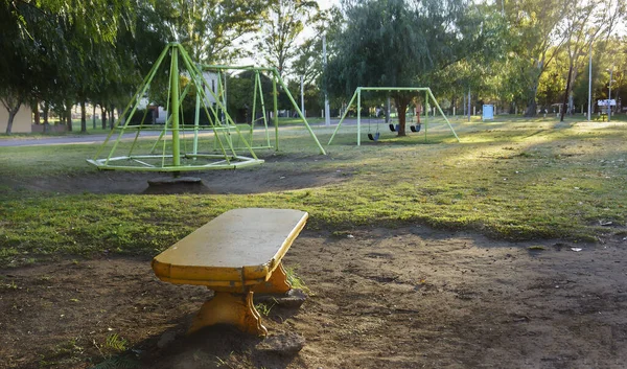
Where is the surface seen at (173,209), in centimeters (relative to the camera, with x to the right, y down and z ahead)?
(-163, 29, 677)

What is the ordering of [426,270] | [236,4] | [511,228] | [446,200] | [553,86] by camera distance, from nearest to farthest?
[426,270] < [511,228] < [446,200] < [236,4] < [553,86]

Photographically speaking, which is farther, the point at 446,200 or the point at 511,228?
the point at 446,200

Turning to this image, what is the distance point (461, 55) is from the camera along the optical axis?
2417 centimetres

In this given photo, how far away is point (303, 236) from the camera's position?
579 centimetres

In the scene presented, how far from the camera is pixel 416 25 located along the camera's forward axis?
2334cm

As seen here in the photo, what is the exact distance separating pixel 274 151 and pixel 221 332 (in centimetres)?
1461

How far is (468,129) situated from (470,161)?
21.4 metres

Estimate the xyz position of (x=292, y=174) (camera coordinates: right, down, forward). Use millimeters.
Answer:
(-426, -208, 11547)

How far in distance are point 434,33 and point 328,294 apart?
21500 millimetres

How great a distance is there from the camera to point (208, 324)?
2984 millimetres

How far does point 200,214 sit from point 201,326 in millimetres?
3550

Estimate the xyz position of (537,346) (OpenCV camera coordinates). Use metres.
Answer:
(1.22, 0.88, 3.15)

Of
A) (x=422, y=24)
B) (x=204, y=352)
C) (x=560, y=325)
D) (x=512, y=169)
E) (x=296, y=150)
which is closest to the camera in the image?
(x=204, y=352)

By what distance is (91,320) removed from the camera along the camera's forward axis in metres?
3.52

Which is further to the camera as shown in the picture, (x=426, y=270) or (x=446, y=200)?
(x=446, y=200)

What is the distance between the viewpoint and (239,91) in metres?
49.1

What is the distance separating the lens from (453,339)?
10.9 ft

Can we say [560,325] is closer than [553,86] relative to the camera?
Yes

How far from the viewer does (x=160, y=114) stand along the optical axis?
5672cm

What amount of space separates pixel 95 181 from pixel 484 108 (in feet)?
157

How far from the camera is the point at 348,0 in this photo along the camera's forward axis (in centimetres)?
2473

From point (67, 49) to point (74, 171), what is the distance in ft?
12.9
